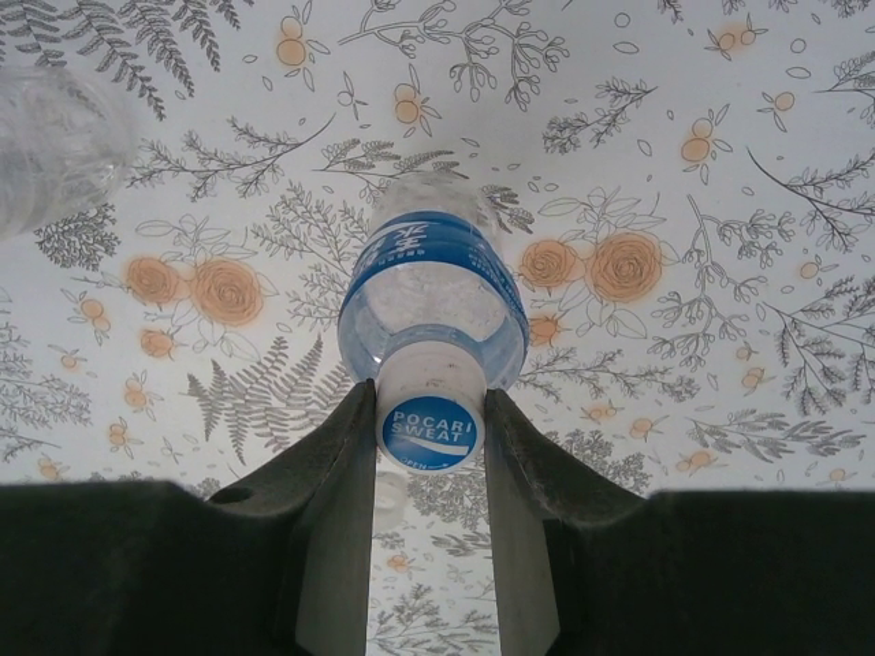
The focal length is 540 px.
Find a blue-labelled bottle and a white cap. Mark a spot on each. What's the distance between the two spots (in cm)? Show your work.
Blue-labelled bottle: at (432, 327), depth ~ 15.4 cm
White cap: at (429, 381), depth ~ 13.3 cm
Offset across the image ~ 1.3 cm
Depth offset = 15.4 - 13.3 = 2.1 cm
Total distance = sqrt(offset across the image**2 + depth offset**2) = sqrt(1.3**2 + 2.1**2) = 2.5 cm
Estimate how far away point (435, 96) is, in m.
0.250
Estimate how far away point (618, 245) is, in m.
0.279
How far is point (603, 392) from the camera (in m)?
0.318
